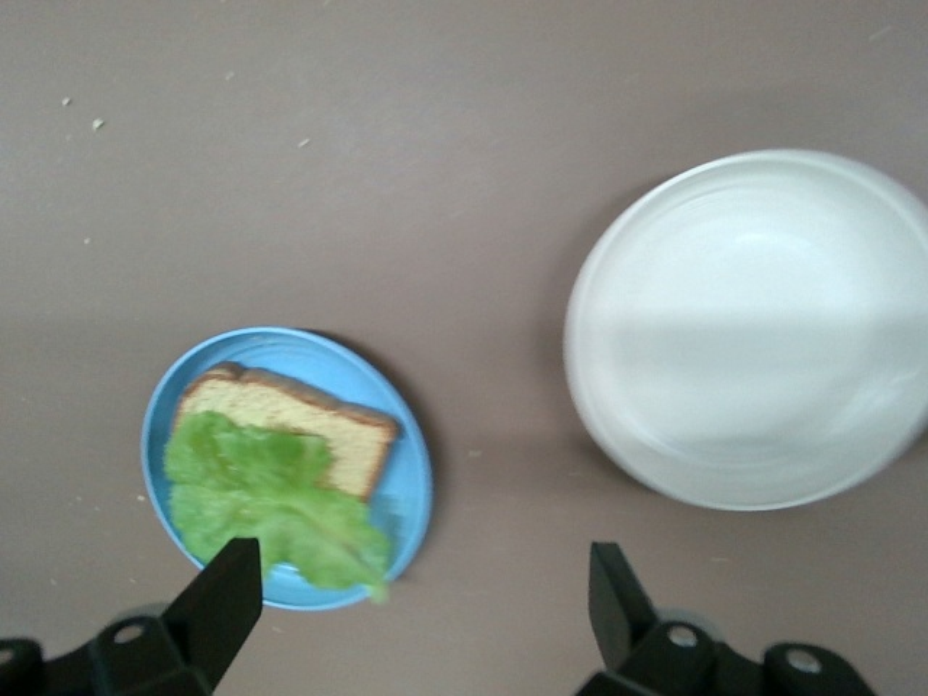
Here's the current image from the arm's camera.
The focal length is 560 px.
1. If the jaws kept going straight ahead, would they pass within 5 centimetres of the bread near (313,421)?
No
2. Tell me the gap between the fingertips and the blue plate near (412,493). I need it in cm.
About 20.1 centimetres
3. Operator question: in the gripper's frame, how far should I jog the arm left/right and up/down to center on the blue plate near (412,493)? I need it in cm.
Left: 2.3 centimetres and down: 5.5 centimetres
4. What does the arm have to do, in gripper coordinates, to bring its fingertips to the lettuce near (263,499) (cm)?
Left: 11.8 centimetres, down: 5.8 centimetres and forward: 19.0 centimetres
